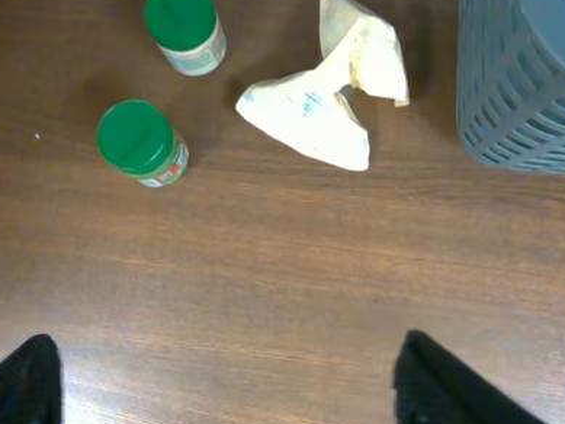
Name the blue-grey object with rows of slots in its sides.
A plastic basket
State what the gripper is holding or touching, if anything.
Nothing
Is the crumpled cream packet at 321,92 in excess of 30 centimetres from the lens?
yes
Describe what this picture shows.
A brown wood-grain surface seen from above holds two small containers with green lids, a crumpled cream-coloured wrapper and part of a blue-grey slotted basket, with dark gripper fingers at the bottom corners.
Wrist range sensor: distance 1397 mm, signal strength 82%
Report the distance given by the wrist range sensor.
The wrist range sensor reads a distance of 1397 mm.
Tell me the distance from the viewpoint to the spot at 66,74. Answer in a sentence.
The depth of the spot at 66,74 is 52.3 centimetres.
